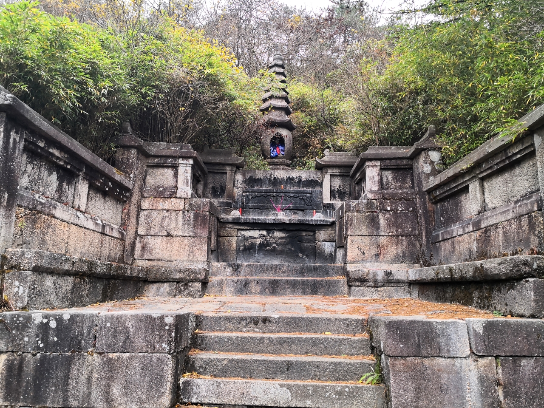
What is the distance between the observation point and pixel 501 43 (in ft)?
13.5

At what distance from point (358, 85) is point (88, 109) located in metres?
5.11

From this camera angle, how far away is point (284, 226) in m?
7.14

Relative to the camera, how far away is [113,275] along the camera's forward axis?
14.6 ft

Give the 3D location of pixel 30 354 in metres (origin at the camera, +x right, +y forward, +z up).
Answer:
(-1.96, 2.86, -1.22)

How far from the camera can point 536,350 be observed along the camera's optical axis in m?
2.72

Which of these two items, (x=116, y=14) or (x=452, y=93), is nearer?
(x=452, y=93)

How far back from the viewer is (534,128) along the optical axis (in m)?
3.33

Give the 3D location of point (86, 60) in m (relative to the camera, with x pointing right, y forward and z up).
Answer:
(-2.34, 4.44, 1.81)

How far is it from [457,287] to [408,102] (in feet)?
12.5

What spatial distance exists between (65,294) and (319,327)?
2600mm

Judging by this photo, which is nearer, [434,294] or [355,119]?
[434,294]

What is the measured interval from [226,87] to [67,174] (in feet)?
11.7

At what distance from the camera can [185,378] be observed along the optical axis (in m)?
2.94

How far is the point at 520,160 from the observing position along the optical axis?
146 inches

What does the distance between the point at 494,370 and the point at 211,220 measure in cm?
447

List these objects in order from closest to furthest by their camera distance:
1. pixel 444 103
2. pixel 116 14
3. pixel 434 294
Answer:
pixel 434 294 → pixel 444 103 → pixel 116 14

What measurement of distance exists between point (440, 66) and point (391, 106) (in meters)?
1.61

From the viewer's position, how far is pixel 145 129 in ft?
22.6

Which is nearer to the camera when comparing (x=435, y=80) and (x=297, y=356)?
(x=297, y=356)

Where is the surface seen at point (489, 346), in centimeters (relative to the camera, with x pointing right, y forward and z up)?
(171, 276, -112)

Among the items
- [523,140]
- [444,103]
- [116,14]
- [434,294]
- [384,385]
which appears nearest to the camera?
[384,385]

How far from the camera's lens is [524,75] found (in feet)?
13.1
